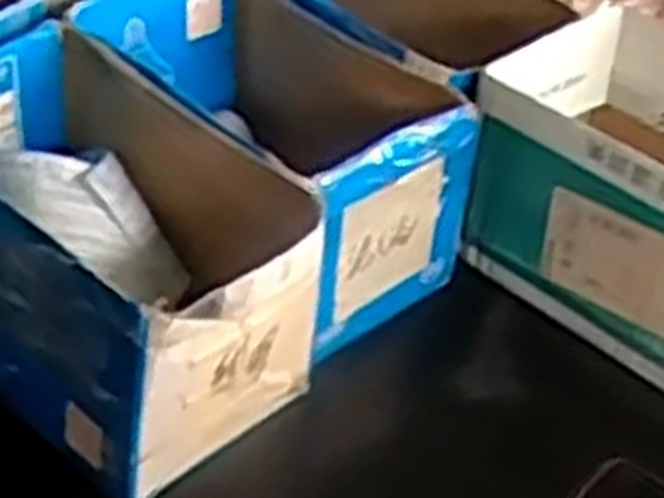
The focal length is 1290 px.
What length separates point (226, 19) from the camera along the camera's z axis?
3.443ft

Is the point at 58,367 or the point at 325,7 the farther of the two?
the point at 325,7

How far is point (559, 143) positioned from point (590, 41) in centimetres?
14.7

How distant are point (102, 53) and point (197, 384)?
277 mm

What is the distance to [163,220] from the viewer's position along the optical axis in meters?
0.897

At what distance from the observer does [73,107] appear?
3.139 feet

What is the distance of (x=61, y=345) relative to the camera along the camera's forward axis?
29.72 inches

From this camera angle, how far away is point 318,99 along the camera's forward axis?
39.95 inches

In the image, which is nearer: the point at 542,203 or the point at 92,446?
the point at 92,446

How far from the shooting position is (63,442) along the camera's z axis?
0.814 metres

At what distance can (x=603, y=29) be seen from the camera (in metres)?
0.991

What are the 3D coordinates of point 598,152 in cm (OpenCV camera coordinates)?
(17.9, -6.5, 86.6)

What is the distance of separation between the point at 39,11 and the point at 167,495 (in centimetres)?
38.3

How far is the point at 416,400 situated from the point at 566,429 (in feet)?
0.347

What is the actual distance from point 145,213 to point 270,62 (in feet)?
0.732

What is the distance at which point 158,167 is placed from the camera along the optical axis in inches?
34.63

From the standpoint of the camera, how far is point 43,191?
2.776 ft

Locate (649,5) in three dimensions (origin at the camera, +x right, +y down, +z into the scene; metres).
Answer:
(0.320, -0.245, 1.296)

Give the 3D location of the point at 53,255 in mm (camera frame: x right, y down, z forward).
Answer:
(-157, 4, 726)

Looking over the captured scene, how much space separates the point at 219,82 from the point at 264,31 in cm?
6.3

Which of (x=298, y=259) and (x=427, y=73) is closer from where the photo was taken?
(x=298, y=259)

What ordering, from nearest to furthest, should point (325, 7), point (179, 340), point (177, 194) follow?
point (179, 340) → point (177, 194) → point (325, 7)

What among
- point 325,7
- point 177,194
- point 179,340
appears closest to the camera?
point 179,340
